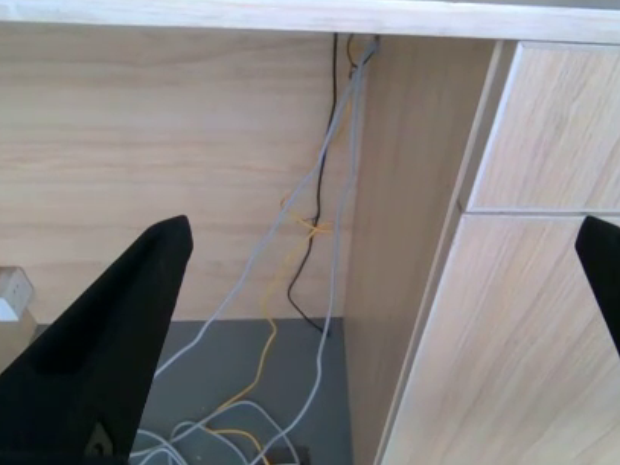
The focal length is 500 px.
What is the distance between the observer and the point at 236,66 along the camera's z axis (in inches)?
33.73

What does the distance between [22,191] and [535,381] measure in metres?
1.002

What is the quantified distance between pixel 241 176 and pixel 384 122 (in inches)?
16.02

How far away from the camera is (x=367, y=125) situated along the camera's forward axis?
2.731 ft

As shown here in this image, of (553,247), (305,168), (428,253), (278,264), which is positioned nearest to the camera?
(553,247)

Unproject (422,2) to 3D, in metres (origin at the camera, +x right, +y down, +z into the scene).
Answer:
(0.062, -0.126, 0.273)

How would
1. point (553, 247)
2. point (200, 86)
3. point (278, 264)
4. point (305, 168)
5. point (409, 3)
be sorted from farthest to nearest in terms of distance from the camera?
1. point (278, 264)
2. point (305, 168)
3. point (200, 86)
4. point (553, 247)
5. point (409, 3)

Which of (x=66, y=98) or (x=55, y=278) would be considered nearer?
(x=66, y=98)

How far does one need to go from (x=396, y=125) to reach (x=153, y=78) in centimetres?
47.1

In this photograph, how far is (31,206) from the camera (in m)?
1.074

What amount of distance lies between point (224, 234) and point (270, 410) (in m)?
0.430

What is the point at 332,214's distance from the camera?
108.6 centimetres

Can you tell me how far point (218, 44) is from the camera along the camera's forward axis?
831 mm

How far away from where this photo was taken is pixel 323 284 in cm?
124.9

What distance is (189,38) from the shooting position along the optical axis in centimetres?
82.6

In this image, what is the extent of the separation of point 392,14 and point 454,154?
0.144 m

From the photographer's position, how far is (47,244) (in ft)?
3.773

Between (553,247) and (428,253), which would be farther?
(428,253)

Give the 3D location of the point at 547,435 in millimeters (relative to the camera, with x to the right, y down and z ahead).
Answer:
(344, 295, 685)

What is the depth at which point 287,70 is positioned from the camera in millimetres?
860

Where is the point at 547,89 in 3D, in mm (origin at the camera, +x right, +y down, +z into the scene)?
(149, -90, 304)

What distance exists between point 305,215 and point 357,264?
17.6 cm
